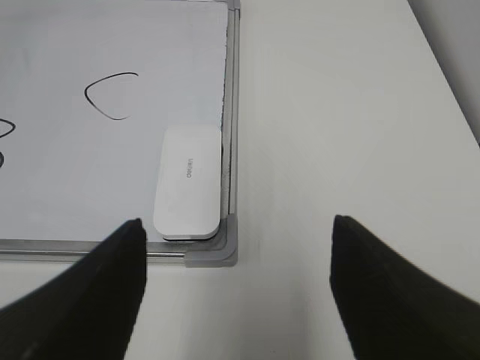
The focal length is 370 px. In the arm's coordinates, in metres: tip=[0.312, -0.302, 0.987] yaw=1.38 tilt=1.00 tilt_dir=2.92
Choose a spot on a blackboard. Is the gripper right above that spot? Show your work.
Blackboard: pixel (211, 257)
Going straight down, the gripper lands at: (223, 343)
Gap right in the picture ~ -0.012 m
Gap up in the picture ~ 0.070 m
Picture right, in the arm's axes = (cos(yaw), sin(yaw)) = (cos(1.38), sin(1.38)) = (0.190, 0.982)
Picture up, in the arm's axes = (-sin(yaw), cos(yaw)) = (-0.982, 0.190)
Move = gap right * picture right + gap up * picture up = -0.012 * (0.190, 0.982) + 0.070 * (-0.982, 0.190) = (-0.071, 0.002) m
Target = tip + move = (0.312, -0.302) + (-0.071, 0.002) = (0.241, -0.300) m
Distance to move = sqrt((-0.071)**2 + 0.002**2) = 0.071 m
Lined up (within 0.02 m)? 0.071 >= 0.02, so no
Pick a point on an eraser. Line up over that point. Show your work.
Eraser: pixel (188, 182)
Going straight down, the gripper lands at: (223, 343)
Gap right in the picture ~ -0.037 m
Gap up in the picture ~ 0.149 m
Picture right, in the arm's axes = (cos(yaw), sin(yaw)) = (cos(1.38), sin(1.38)) = (0.190, 0.982)
Picture up, in the arm's axes = (-sin(yaw), cos(yaw)) = (-0.982, 0.190)
Move = gap right * picture right + gap up * picture up = -0.037 * (0.190, 0.982) + 0.149 * (-0.982, 0.190) = (-0.153, -0.008) m
Target = tip + move = (0.312, -0.302) + (-0.153, -0.008) = (0.159, -0.310) m
Distance to move = sqrt((-0.153)**2 + (-0.008)**2) = 0.153 m
Already lined up (within 0.02 m)? 0.153 >= 0.02, so no
